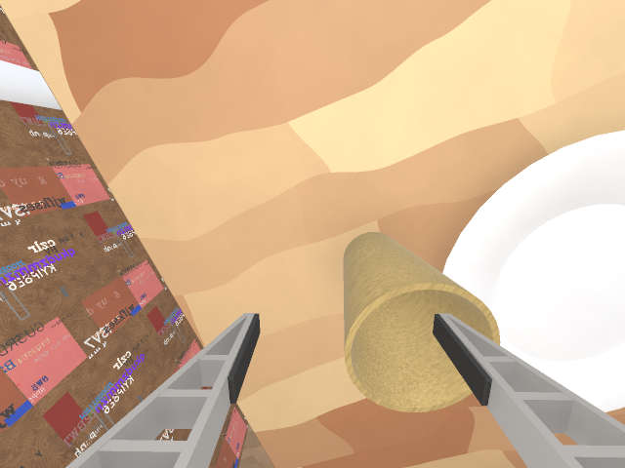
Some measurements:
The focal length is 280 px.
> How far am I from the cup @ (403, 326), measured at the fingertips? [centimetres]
The cup @ (403, 326) is 10.2 centimetres away.
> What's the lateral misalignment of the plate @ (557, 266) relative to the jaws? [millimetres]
Around 189 millimetres to the right.
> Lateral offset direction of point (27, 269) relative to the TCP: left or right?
I'm going with left.
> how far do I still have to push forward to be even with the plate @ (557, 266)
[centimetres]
Looks like 13.2 centimetres.
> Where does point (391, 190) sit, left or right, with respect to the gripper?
Right, no doubt.
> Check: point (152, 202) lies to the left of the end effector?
yes
